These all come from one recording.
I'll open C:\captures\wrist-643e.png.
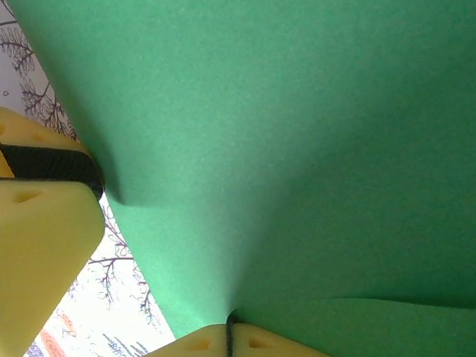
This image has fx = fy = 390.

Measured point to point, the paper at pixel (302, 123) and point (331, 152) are 0.6 cm apart.
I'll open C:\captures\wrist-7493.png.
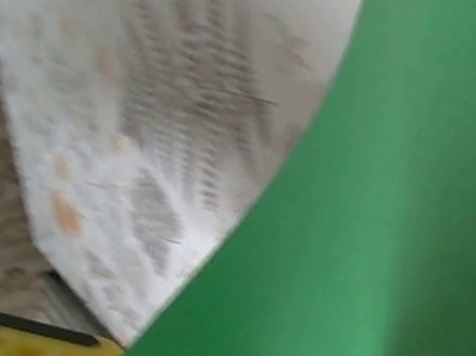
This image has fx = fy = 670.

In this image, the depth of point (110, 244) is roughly 43.6 cm.
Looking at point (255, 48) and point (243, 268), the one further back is point (255, 48).
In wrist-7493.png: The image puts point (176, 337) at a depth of 14.3 cm.
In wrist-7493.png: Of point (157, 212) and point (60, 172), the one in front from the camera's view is point (157, 212).
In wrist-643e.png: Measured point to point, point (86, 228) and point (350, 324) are 5.9 cm apart.
